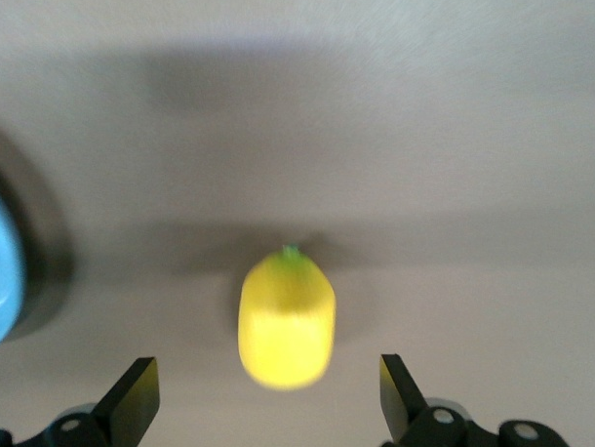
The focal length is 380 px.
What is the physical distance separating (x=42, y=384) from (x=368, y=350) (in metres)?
0.284

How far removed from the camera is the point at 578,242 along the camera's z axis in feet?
0.827

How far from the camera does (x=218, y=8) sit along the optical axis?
0.196 meters

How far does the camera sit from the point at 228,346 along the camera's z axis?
0.301 m

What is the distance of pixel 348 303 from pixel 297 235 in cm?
6.7

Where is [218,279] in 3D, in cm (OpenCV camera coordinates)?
(-5.7, 4.1, 27.2)

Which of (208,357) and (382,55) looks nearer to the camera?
(382,55)

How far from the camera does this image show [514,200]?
0.787 ft

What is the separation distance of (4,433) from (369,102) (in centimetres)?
20.8

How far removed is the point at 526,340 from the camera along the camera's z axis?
0.952 feet

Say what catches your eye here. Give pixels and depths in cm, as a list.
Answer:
- lemon [286,318]: 21.1 cm

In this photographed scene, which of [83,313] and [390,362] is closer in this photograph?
[390,362]

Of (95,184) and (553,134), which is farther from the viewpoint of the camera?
(95,184)

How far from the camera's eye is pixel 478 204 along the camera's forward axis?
0.793ft

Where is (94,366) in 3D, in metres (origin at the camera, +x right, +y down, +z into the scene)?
(-0.172, 0.121, 0.315)

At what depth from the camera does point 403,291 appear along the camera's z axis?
27.3 centimetres

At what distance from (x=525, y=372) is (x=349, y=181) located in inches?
8.78

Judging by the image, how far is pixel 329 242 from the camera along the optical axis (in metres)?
0.257
